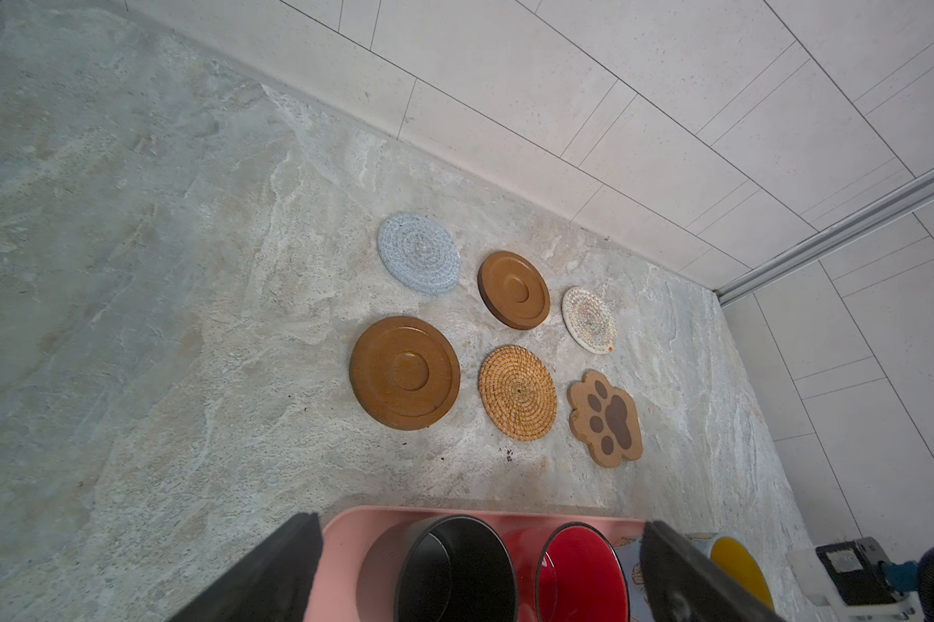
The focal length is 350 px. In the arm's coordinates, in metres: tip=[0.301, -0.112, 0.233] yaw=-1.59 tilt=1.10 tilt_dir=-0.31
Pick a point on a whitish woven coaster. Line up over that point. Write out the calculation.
Whitish woven coaster: at (417, 247)
Going straight down, the gripper lands at: (332, 554)
Error right in the image ≈ 0.033 m
Error up in the image ≈ 0.297 m
Image right, in the arm's axes = (cos(yaw), sin(yaw)) = (cos(-1.59), sin(-1.59)) = (-0.019, -1.000)
Image up, in the arm's axes = (-sin(yaw), cos(yaw)) = (1.000, -0.019)
Move = error right × image right + error up × image up = 0.033 × (-0.019, -1.000) + 0.297 × (1.000, -0.019) = (0.296, -0.039) m
Goal = tip + move = (0.301, -0.112) + (0.296, -0.039) = (0.597, -0.151) m
Distance to move = √(0.296² + (-0.039)²) = 0.299 m
Lined up to begin with (within 0.02 m)? 0.299 ≥ 0.02, so no
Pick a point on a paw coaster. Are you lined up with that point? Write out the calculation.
Paw coaster: at (604, 416)
Going straight down, the gripper lands at: (332, 554)
Error right in the image ≈ 0.305 m
Error up in the image ≈ 0.144 m
Image right, in the arm's axes = (cos(yaw), sin(yaw)) = (cos(-1.59), sin(-1.59)) = (-0.019, -1.000)
Image up, in the arm's axes = (-sin(yaw), cos(yaw)) = (1.000, -0.019)
Move = error right × image right + error up × image up = 0.305 × (-0.019, -1.000) + 0.144 × (1.000, -0.019) = (0.138, -0.308) m
Goal = tip + move = (0.301, -0.112) + (0.138, -0.308) = (0.439, -0.420) m
Distance to move = √(0.138² + (-0.308)²) = 0.338 m
Lined up (within 0.02 m)? 0.338 ≥ 0.02, so no
